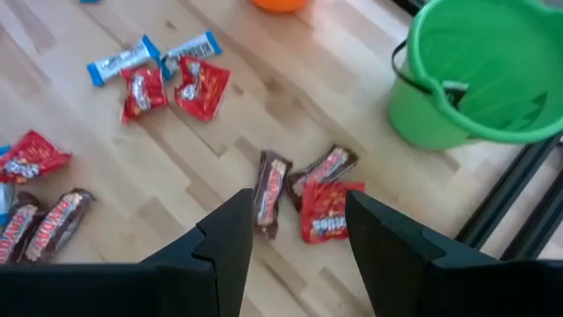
Query: Would moving the gripper to the right take it toward the red packet?
A) No
B) Yes
Result: B) Yes
Query: Based on this camera view, which vertical direction (down or up) increases the gripper's clearance from the red packet?
A) up
B) down
Result: A) up
Query: The dark brown bar to the right of the gripper?
A) No
B) Yes
Result: A) No
